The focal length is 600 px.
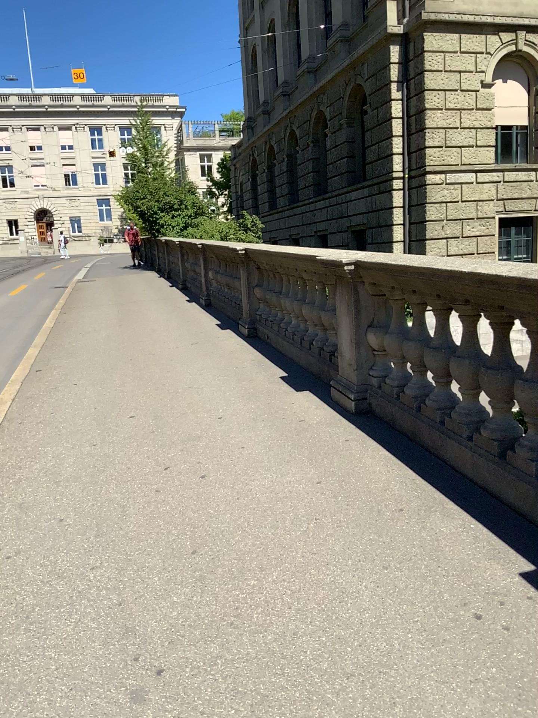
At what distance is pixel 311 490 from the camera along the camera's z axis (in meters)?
3.04

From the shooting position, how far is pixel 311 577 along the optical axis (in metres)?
2.31

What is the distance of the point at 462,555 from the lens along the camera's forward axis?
2.36m

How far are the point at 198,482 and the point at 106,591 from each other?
981 mm

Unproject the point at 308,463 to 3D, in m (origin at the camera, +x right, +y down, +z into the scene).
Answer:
(0.22, 0.60, 3.39)

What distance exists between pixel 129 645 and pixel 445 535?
1.33 metres

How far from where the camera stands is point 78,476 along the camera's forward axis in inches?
136

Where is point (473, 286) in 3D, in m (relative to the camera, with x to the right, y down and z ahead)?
(0.90, -0.31, 2.64)

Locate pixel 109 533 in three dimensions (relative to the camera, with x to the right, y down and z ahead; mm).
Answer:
(-749, 819, 2783)

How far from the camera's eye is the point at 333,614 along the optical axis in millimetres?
2086

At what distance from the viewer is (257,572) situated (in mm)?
2375

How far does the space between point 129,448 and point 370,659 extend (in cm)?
234

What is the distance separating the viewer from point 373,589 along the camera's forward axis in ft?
7.23

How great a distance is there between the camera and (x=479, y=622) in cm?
198

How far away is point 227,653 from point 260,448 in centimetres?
177

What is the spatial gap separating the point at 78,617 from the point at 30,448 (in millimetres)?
2044

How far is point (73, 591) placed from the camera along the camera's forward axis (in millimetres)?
2352
